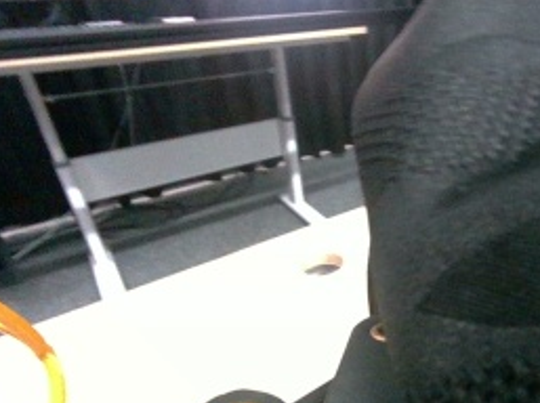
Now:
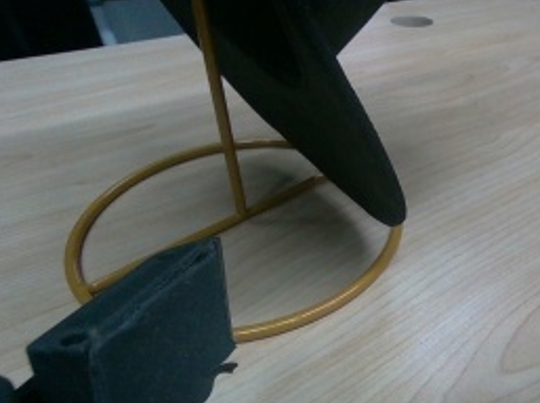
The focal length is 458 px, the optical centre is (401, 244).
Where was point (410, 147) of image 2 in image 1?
out of view
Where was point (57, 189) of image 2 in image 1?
out of view
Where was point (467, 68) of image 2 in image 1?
hidden
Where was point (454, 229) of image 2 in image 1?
out of view
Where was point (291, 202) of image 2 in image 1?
out of view
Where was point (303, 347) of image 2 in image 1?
out of view
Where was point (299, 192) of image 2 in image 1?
out of view
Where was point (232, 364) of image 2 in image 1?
out of view
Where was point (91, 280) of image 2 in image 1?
out of view
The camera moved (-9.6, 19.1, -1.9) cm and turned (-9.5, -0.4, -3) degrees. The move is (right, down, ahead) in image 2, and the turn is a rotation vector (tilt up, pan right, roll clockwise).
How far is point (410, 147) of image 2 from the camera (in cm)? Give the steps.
Same point in image 1: out of view, so can't triangulate
Estimated depth ≈ 29.8 cm
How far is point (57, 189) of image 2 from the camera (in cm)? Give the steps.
Same point in image 1: out of view, so can't triangulate
Estimated depth ≈ 25.1 cm
